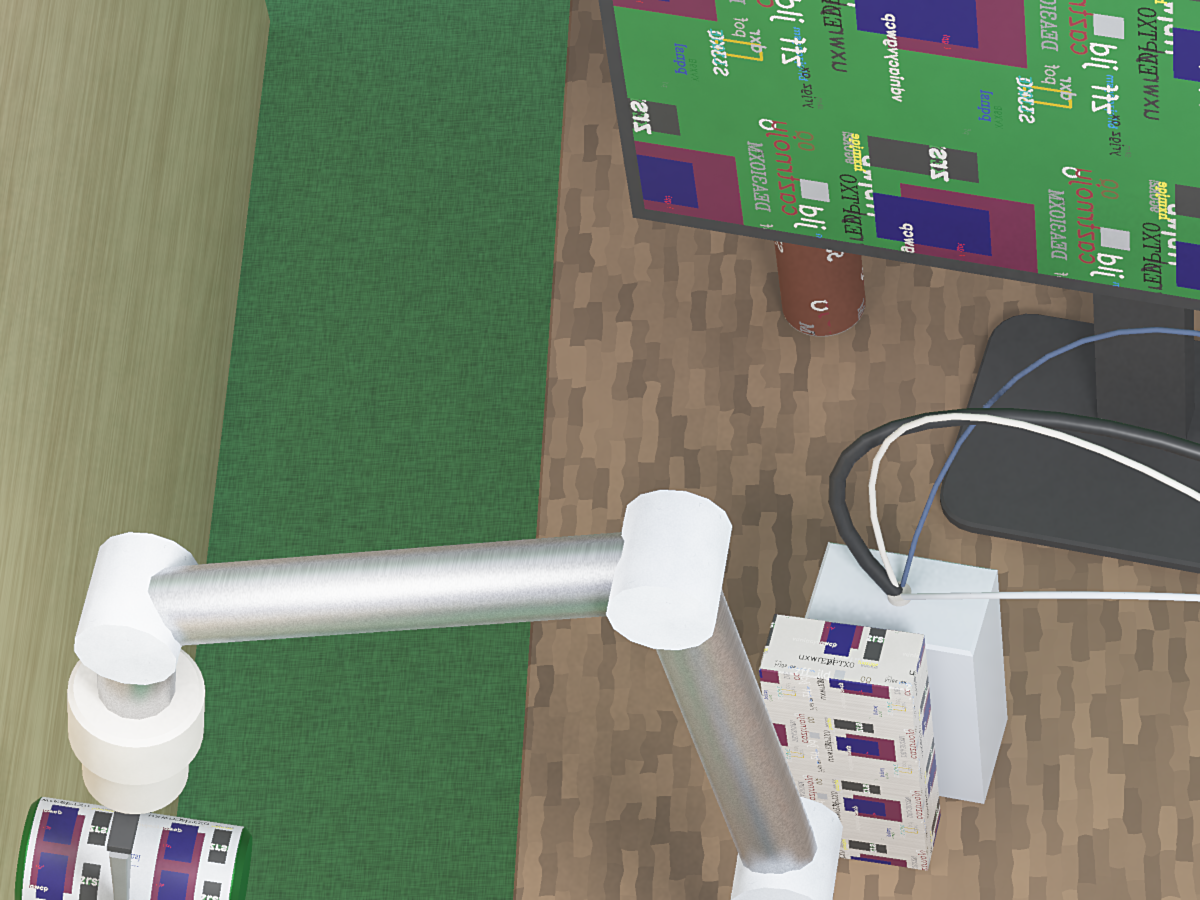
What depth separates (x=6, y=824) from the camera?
2.928 meters

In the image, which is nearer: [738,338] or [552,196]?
[738,338]

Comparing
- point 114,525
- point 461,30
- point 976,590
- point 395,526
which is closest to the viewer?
point 976,590

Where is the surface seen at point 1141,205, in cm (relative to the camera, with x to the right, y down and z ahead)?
(31.0, -14.0, 261.7)

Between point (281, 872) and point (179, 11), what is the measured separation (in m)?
0.679

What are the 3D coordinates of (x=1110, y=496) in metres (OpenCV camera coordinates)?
(0.310, 0.028, 2.776)

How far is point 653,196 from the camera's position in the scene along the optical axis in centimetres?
274.5

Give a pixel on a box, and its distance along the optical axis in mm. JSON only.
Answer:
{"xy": [857, 732], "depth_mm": 2540}

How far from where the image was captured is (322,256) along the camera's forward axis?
3778 mm

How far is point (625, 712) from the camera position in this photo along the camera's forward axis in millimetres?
2730

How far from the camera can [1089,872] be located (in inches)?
103.42

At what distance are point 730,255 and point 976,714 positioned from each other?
463 millimetres

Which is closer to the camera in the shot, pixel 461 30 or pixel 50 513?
pixel 50 513

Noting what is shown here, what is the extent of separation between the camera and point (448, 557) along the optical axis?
7.365ft

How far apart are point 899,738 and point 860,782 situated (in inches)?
2.23

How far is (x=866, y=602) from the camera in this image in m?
2.571

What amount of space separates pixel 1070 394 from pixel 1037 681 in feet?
0.686

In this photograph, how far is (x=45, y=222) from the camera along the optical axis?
3.089 metres
